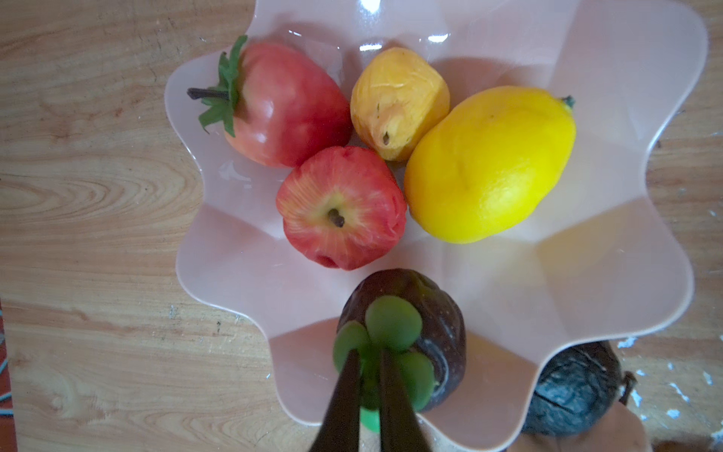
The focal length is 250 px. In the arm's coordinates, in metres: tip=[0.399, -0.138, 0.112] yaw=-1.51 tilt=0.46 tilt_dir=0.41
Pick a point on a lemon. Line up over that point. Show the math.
Lemon: at (488, 168)
Spot straight below the gripper: (387, 284)
Gap right in the image ≈ 0.049 m
Gap up in the image ≈ 0.069 m
Image right, in the arm's axes = (cos(yaw), sin(yaw)) = (cos(-1.51), sin(-1.51)) = (0.061, -0.998)
Image up, in the arm's axes = (-sin(yaw), cos(yaw)) = (0.998, 0.061)
Move = gap right × image right + gap up × image up = 0.049 × (0.061, -0.998) + 0.069 × (0.998, 0.061) = (0.072, -0.045) m
New position = tip + move = (0.399, -0.138) + (0.072, -0.045) = (0.471, -0.183) m
Distance to move = √(0.072² + (-0.045)²) = 0.085 m
Lined up before moving (within 0.02 m)? 0.085 ≥ 0.02, so no
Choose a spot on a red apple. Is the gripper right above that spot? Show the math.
Red apple: at (340, 206)
Spot straight below the gripper: (387, 284)
Gap right in the image ≈ -0.016 m
Gap up in the image ≈ 0.054 m
Image right, in the arm's axes = (cos(yaw), sin(yaw)) = (cos(-1.51), sin(-1.51)) = (0.061, -0.998)
Image up, in the arm's axes = (-sin(yaw), cos(yaw)) = (0.998, 0.061)
Move = gap right × image right + gap up × image up = -0.016 × (0.061, -0.998) + 0.054 × (0.998, 0.061) = (0.053, 0.019) m
New position = tip + move = (0.399, -0.138) + (0.053, 0.019) = (0.452, -0.119) m
Distance to move = √(0.053² + 0.019²) = 0.056 m
Lined up (within 0.02 m)? 0.056 ≥ 0.02, so no
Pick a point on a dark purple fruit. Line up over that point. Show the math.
Dark purple fruit: at (441, 313)
Spot straight below the gripper: (387, 284)
Gap right in the image ≈ 0.030 m
Gap up in the image ≈ 0.011 m, after correcting for the viewing angle (in raw pixels, the point is below the landing spot)
Image right, in the arm's axes = (cos(yaw), sin(yaw)) = (cos(-1.51), sin(-1.51)) = (0.061, -0.998)
Image up, in the arm's axes = (-sin(yaw), cos(yaw)) = (0.998, 0.061)
Move = gap right × image right + gap up × image up = 0.030 × (0.061, -0.998) + 0.011 × (0.998, 0.061) = (0.013, -0.029) m
New position = tip + move = (0.399, -0.138) + (0.013, -0.029) = (0.412, -0.167) m
Distance to move = √(0.013² + (-0.029)²) = 0.032 m
Lined up before moving (within 0.02 m)? 0.032 ≥ 0.02, so no
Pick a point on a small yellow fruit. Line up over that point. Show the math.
Small yellow fruit: at (398, 102)
Spot straight below the gripper: (387, 284)
Gap right in the image ≈ 0.011 m
Gap up in the image ≈ 0.104 m
Image right, in the arm's axes = (cos(yaw), sin(yaw)) = (cos(-1.51), sin(-1.51)) = (0.061, -0.998)
Image up, in the arm's axes = (-sin(yaw), cos(yaw)) = (0.998, 0.061)
Move = gap right × image right + gap up × image up = 0.011 × (0.061, -0.998) + 0.104 × (0.998, 0.061) = (0.104, -0.005) m
New position = tip + move = (0.399, -0.138) + (0.104, -0.005) = (0.503, -0.143) m
Distance to move = √(0.104² + (-0.005)²) = 0.104 m
Lined up before moving (within 0.02 m)? 0.104 ≥ 0.02, so no
